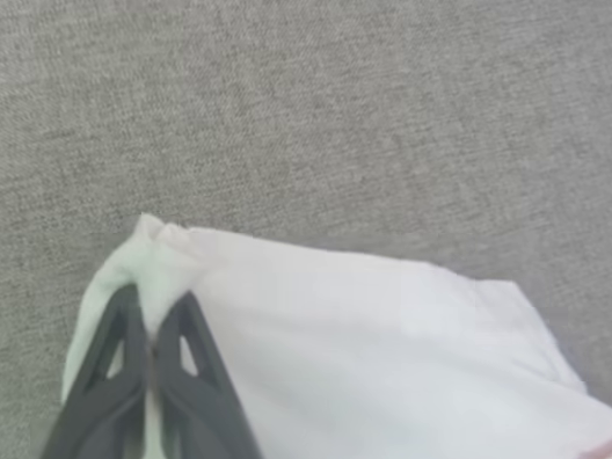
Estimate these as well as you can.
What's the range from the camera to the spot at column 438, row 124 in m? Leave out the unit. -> 0.185
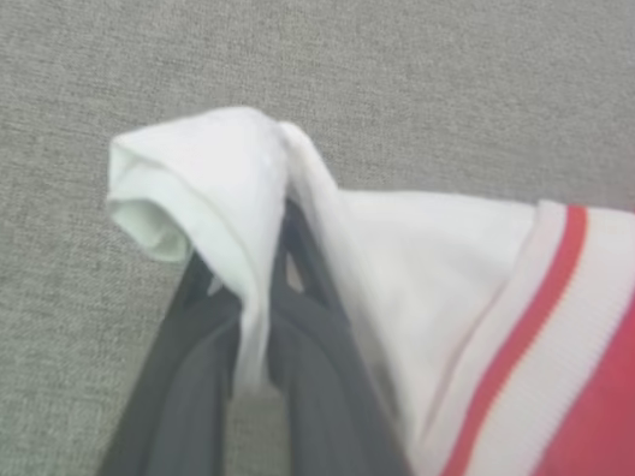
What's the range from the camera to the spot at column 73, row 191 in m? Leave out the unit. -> 0.166
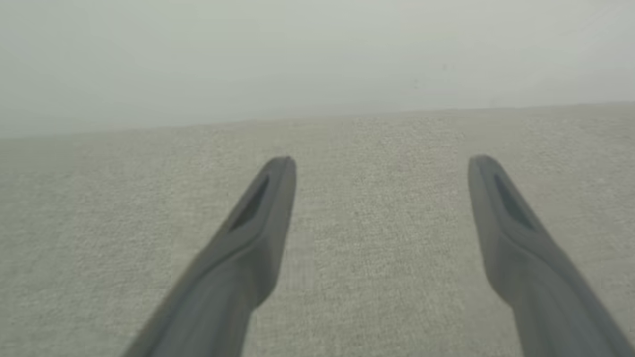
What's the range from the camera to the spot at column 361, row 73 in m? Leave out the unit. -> 0.566
